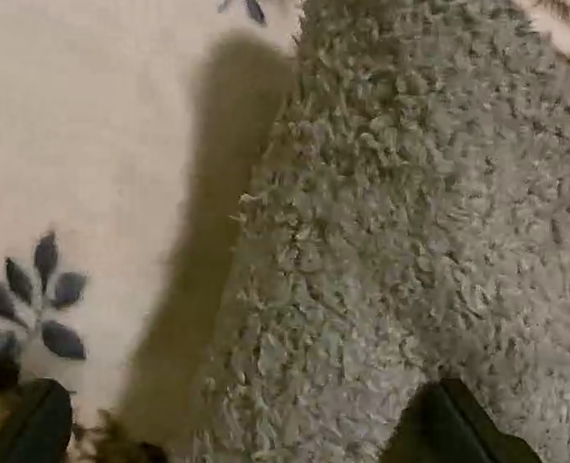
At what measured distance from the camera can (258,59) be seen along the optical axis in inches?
7.92

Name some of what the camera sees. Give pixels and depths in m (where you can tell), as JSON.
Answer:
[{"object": "floral bed cover", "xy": [11, 31], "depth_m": 0.182}, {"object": "grey fleece pants", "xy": [456, 212]}]

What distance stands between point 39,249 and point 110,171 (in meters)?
0.039

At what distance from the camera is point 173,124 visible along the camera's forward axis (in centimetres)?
18.7

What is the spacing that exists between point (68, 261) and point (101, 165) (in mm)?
37

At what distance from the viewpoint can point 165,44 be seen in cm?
19.4

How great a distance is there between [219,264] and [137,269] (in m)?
0.029

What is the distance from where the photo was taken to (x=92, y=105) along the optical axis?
0.182m

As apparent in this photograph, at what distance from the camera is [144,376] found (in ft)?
0.551

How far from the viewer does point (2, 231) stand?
0.165 m

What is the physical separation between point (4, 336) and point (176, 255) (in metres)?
0.071

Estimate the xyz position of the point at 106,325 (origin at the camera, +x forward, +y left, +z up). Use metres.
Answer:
(0.167, 0.062, -0.033)

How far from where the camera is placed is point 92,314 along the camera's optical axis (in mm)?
167

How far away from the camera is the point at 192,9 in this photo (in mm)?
201

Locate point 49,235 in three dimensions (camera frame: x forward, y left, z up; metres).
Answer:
(0.168, 0.084, -0.001)
